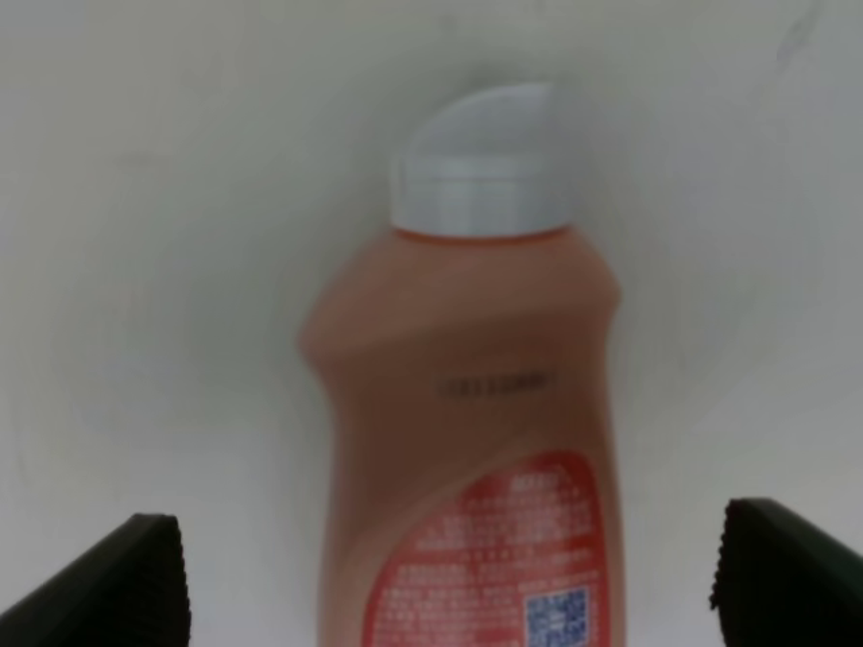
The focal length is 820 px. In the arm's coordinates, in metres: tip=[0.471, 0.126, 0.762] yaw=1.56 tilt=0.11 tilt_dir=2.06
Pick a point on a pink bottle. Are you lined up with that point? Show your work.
Pink bottle: pixel (453, 344)
Spot straight below the gripper: (458, 519)
Offset right in the picture ≈ 0.000 m
Offset up in the picture ≈ 0.027 m
Picture right, in the arm's axes = (cos(yaw), sin(yaw)) = (cos(1.56), sin(1.56)) = (0.011, 1.000)
Picture up, in the arm's axes = (-sin(yaw), cos(yaw)) = (-1.000, 0.011)
Move = offset right × picture right + offset up × picture up = 0.000 × (0.011, 1.000) + 0.027 × (-1.000, 0.011) = (-0.027, 0.000) m
Target = tip + move = (0.471, 0.126) + (-0.027, 0.000) = (0.444, 0.126) m
Length of the move = √((-0.027)² + 0.000²) = 0.027 m
Lined up (within 0.02 m)? 0.027 ≥ 0.02, so no
